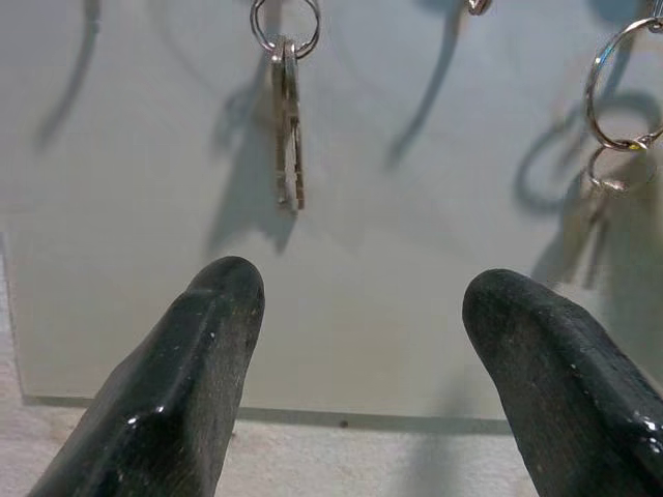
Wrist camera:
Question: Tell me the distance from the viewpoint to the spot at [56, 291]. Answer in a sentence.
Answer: The spot at [56, 291] sits 17.5 centimeters from the camera.

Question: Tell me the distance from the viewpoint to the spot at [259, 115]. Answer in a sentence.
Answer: The spot at [259, 115] sits 15.4 centimeters from the camera.

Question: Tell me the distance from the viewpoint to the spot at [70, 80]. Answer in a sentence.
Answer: The spot at [70, 80] sits 15.1 centimeters from the camera.

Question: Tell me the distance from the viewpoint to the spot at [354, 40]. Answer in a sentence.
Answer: The spot at [354, 40] sits 14.7 centimeters from the camera.

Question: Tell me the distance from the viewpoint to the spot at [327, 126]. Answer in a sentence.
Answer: The spot at [327, 126] sits 15.6 centimeters from the camera.

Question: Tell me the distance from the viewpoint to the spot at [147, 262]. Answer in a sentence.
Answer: The spot at [147, 262] sits 17.0 centimeters from the camera.

